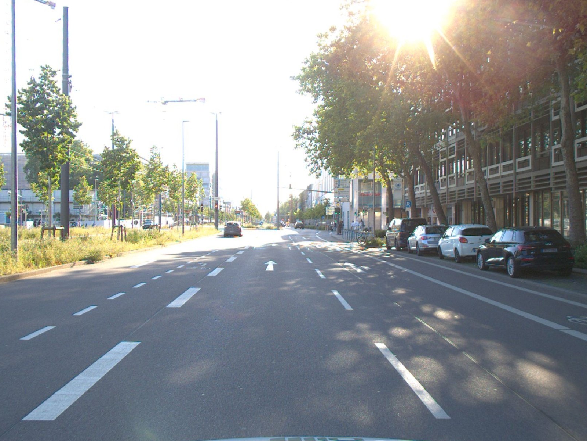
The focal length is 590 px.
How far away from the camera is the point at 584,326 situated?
30.3ft

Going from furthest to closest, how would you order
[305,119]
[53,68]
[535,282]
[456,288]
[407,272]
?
[305,119], [53,68], [407,272], [535,282], [456,288]

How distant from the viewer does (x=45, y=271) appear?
15.8 meters

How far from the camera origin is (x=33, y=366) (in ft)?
19.6

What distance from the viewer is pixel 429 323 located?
9.12 meters

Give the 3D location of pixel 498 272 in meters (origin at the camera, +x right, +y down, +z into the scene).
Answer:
(6.57, 1.58, 19.08)

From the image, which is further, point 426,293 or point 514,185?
point 514,185

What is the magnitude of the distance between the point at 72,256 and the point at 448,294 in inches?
451

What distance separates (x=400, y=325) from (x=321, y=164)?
43.0 meters

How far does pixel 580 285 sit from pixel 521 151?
30.1 metres

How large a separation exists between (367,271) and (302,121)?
35.4 metres

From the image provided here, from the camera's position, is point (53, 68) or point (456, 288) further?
point (53, 68)

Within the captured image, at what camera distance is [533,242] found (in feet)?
56.9

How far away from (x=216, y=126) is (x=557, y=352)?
70.0m

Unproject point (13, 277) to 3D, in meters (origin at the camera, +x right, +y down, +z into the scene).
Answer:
(-6.56, 1.27, 13.82)

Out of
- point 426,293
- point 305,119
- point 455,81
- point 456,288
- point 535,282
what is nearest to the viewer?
point 426,293

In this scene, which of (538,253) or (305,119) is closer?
(538,253)

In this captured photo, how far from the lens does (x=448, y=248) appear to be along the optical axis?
988 inches

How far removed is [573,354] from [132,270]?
42.3ft

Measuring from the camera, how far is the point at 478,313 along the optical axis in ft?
34.1

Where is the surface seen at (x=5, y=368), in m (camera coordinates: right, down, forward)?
(-2.86, 1.40, 5.87)

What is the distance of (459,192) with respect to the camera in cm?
5407

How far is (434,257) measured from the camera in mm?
26665
